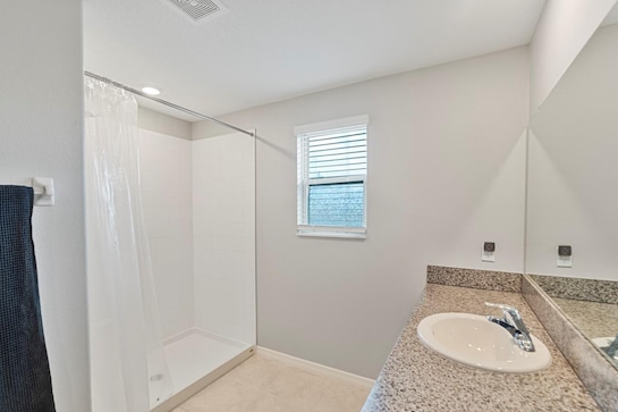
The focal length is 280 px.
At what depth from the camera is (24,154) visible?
45.2 inches

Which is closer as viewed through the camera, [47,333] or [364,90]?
[47,333]

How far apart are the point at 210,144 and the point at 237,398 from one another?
2.40 meters

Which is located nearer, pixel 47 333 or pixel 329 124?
pixel 47 333

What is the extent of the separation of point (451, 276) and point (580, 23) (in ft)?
4.54

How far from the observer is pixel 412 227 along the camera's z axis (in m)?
2.01

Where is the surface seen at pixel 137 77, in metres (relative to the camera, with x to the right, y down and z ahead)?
(-1.28, -0.95, 2.11)

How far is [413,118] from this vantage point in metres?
2.03

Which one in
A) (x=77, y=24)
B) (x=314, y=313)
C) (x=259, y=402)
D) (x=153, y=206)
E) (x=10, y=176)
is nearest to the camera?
(x=10, y=176)

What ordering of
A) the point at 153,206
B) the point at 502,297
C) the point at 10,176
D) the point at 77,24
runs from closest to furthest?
the point at 10,176 < the point at 77,24 < the point at 502,297 < the point at 153,206

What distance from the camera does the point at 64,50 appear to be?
1288mm

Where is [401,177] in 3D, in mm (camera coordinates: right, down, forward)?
(673, -199, 2053)

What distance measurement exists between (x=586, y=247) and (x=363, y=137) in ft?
4.95

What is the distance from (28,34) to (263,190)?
5.71 ft

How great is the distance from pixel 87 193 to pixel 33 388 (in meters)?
0.88

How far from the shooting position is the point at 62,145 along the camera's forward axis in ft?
4.15

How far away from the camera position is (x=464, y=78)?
6.18 ft

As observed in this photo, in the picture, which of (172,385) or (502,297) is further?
(172,385)

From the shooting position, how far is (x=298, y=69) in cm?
202

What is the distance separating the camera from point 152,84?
2.23 m

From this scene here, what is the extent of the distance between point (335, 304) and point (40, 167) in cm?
200

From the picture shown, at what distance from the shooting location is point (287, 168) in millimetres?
2528

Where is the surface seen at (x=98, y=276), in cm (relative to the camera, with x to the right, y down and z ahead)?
(-113, 38, 145)
